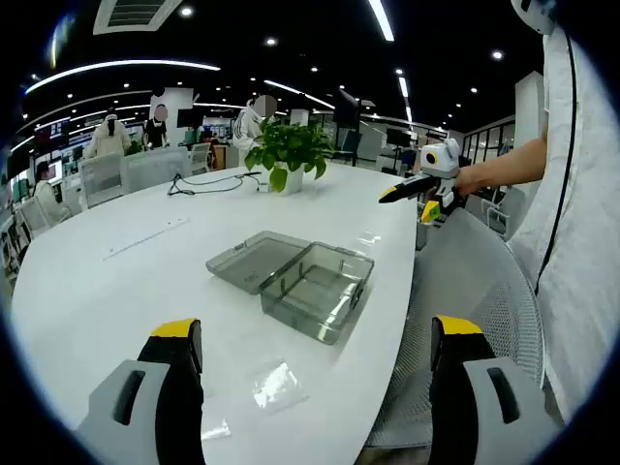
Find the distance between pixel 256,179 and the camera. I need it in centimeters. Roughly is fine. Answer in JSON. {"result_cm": 97}
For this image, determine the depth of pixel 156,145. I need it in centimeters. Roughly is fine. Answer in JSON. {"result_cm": 270}
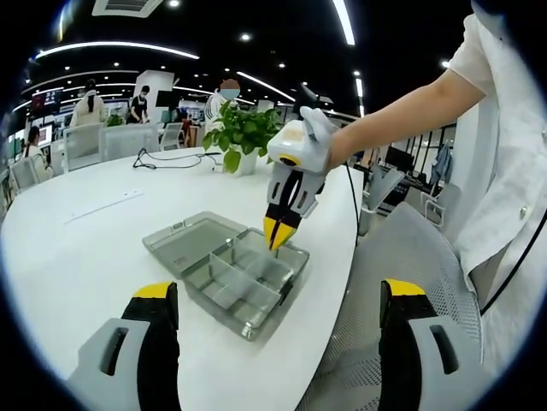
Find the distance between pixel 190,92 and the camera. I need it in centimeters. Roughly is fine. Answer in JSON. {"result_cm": 442}
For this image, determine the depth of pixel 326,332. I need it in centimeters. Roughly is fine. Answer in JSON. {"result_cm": 19}
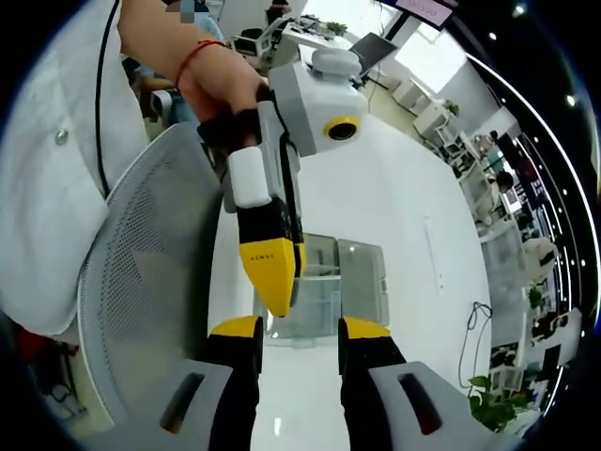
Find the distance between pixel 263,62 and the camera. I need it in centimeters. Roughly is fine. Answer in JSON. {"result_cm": 199}
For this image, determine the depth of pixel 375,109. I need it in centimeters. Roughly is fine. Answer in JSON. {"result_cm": 270}
